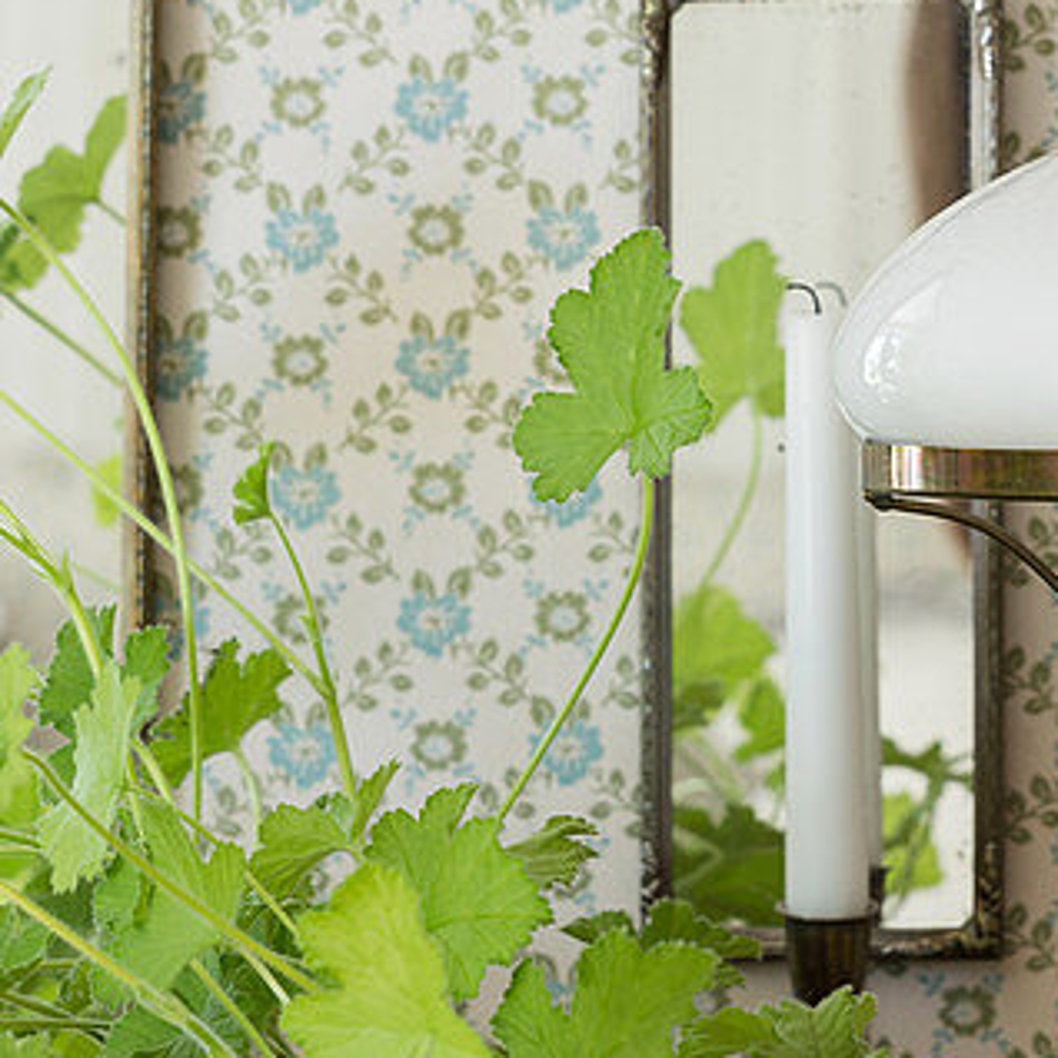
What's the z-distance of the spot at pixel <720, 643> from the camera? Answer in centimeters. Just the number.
141
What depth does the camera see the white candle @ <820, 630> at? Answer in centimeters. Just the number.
128
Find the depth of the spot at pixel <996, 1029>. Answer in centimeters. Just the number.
141
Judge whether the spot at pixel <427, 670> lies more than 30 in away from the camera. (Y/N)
Y.
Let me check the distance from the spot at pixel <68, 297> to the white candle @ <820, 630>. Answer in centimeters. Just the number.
25
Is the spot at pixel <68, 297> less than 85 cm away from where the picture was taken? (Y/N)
N.
